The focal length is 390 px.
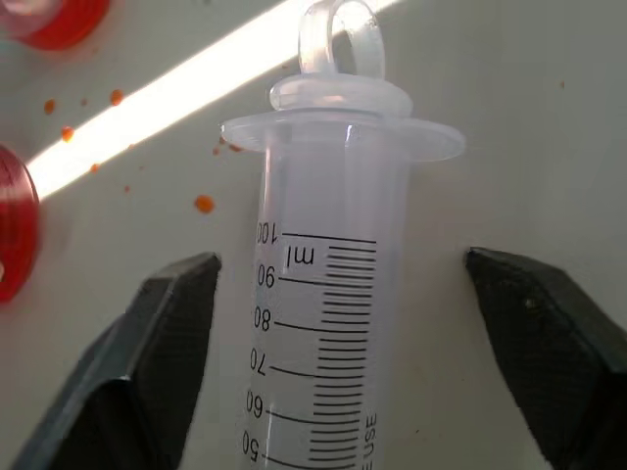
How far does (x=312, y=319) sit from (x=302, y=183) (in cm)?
3.0

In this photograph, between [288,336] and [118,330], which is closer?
[118,330]

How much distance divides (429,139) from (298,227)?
0.043 metres

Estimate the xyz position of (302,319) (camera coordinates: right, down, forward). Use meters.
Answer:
(-0.001, 0.018, 0.083)

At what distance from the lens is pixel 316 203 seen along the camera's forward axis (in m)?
0.084

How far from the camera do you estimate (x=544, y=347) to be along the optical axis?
0.225 feet

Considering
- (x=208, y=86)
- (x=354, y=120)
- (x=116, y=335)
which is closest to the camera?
(x=116, y=335)

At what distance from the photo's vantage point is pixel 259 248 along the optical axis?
9.2cm

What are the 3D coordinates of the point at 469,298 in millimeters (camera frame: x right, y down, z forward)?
(41, 16, 97)

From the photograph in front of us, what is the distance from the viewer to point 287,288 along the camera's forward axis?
8.5cm

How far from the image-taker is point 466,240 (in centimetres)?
10.1

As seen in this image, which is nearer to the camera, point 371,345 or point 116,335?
point 116,335

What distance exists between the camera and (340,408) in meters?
0.084

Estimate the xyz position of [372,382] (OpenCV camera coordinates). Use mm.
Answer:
(14, 33, 86)

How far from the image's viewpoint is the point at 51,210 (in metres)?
0.175

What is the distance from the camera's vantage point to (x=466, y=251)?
0.100 meters

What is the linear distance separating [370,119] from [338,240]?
2.7 cm

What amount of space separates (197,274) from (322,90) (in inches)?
1.99

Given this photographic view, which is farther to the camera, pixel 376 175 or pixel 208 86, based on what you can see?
pixel 208 86

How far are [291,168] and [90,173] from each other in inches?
4.78

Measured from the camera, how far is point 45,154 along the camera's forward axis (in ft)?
0.584

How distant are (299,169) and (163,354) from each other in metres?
0.046

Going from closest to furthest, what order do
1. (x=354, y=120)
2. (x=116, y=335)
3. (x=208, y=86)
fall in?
(x=116, y=335), (x=354, y=120), (x=208, y=86)
